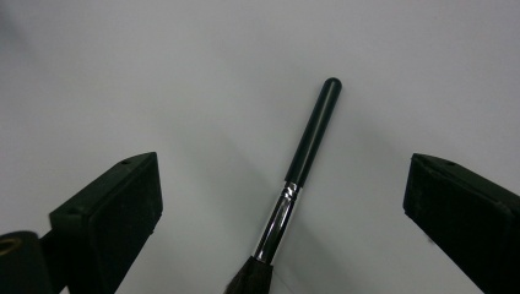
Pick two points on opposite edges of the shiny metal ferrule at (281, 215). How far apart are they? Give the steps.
Actual size: about 4.6 cm
Endpoints: (261, 261), (295, 184)
Size in pixels = sqrt((295 - 261)^2 + (261 - 184)^2) = 84 px
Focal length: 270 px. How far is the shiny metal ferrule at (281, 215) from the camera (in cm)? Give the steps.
Distance from the camera = focal length * actual size / size in pixels = 270 * 4.6 / 84 = 14.8 cm
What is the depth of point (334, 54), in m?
0.181
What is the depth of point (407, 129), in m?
0.167
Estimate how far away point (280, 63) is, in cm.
18.0
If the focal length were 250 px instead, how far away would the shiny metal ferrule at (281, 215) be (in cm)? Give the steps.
Distance from the camera = focal length * actual size / size in pixels = 250 * 4.6 / 84 = 13.7 cm
